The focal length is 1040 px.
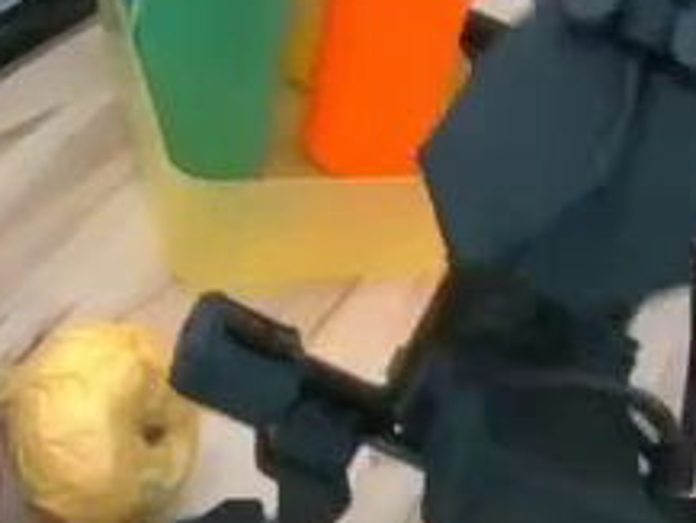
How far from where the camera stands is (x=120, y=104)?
609mm

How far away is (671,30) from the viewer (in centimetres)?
22.0

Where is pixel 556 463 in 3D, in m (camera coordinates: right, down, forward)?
(0.052, 0.050, 0.254)

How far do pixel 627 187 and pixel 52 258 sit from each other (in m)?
0.342

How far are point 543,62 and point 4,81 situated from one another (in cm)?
45.0

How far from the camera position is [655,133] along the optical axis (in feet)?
0.731

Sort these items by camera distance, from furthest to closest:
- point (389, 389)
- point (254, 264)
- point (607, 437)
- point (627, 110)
1. point (254, 264)
2. point (389, 389)
3. point (607, 437)
4. point (627, 110)

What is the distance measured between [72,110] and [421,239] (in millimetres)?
217

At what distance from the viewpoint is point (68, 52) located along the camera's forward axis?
641mm

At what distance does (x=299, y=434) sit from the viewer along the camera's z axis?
29.7 centimetres

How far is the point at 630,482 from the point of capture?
257 millimetres

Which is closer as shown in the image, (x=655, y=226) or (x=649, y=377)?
(x=655, y=226)

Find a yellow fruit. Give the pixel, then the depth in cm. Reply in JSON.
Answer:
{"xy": [91, 418], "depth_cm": 35.4}

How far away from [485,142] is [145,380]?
0.186m

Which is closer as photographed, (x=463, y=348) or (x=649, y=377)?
(x=463, y=348)

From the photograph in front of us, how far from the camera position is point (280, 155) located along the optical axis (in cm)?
59.4

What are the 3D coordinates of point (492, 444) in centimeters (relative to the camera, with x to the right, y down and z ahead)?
(3.7, 4.6, 25.8)

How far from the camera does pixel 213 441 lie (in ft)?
1.422
